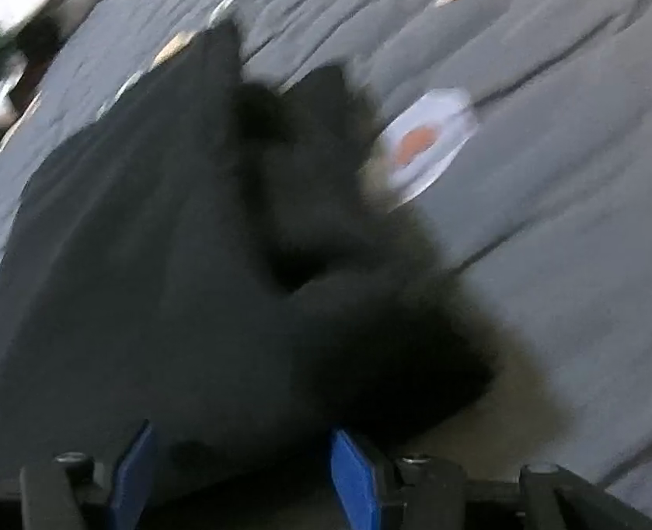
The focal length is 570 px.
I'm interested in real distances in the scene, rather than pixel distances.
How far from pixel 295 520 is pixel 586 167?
17.4cm

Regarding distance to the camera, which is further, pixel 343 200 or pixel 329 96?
pixel 329 96

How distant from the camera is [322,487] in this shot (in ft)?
0.664

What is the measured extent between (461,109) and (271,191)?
125mm

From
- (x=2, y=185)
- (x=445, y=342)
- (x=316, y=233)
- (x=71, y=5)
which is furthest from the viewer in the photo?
(x=71, y=5)

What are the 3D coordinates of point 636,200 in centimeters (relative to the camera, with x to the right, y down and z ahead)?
(11.4, -2.4, 18.9)

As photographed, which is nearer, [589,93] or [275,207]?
[275,207]

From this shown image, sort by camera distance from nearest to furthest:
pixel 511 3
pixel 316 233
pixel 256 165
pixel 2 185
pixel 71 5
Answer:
pixel 316 233, pixel 256 165, pixel 511 3, pixel 2 185, pixel 71 5

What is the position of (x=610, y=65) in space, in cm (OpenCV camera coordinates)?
(13.0, -9.0, 22.8)

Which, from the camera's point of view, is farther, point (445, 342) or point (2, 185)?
point (2, 185)

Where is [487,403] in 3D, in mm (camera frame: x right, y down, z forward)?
(55, 45, 185)

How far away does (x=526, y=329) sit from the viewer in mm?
190

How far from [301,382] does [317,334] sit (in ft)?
0.042

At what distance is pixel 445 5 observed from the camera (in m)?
0.328

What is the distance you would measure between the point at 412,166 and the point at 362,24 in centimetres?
16.5

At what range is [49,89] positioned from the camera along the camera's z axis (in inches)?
34.24

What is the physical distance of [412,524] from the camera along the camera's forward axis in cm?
7.5

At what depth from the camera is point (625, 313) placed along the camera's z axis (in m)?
0.173

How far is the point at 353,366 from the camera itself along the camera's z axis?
14.0 centimetres

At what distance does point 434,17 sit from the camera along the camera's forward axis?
0.330m

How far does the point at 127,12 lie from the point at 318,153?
0.817 m

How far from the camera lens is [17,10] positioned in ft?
3.228

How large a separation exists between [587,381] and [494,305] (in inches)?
1.76
